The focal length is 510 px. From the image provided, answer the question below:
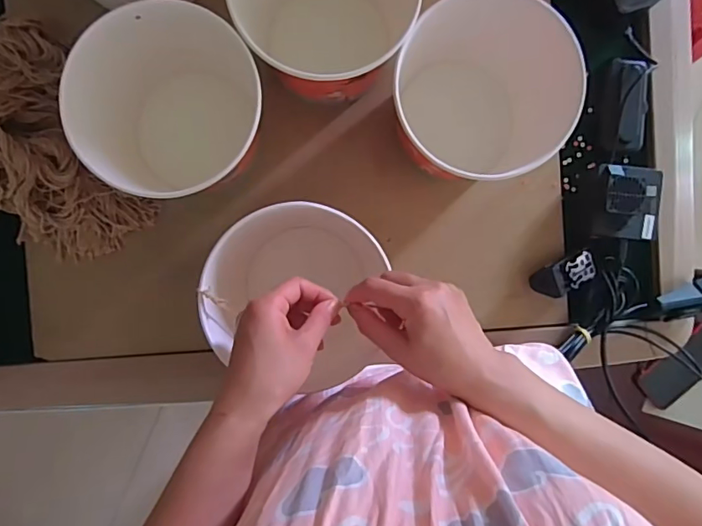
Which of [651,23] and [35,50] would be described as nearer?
[35,50]

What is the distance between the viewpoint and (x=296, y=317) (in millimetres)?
414

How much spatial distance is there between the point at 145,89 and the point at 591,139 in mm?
491

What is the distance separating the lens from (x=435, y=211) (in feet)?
1.841

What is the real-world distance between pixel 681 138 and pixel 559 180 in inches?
6.11

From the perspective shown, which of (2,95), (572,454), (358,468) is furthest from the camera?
(2,95)

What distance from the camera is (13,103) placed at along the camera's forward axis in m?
0.485

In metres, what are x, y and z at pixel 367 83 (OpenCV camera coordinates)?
(0.018, -0.193, 0.546)

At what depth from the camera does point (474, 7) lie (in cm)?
46.7

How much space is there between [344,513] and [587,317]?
408 mm

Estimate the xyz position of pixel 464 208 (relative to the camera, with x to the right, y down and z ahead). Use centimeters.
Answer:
(12.6, -6.1, 56.3)

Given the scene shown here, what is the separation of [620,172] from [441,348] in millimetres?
311

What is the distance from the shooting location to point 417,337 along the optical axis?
0.375 m

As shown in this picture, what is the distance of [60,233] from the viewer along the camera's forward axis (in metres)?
0.530

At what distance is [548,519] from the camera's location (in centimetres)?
25.9

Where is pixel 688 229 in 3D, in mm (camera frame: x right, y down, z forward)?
(388, -39, 584)

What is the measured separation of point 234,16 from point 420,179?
0.808 feet

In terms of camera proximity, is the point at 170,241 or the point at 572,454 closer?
the point at 572,454

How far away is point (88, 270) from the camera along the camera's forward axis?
55.6 centimetres

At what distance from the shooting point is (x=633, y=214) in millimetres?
536

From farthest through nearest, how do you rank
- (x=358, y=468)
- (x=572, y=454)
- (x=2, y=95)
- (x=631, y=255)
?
(x=631, y=255), (x=2, y=95), (x=572, y=454), (x=358, y=468)

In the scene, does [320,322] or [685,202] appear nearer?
[320,322]

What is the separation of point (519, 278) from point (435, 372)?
0.832ft
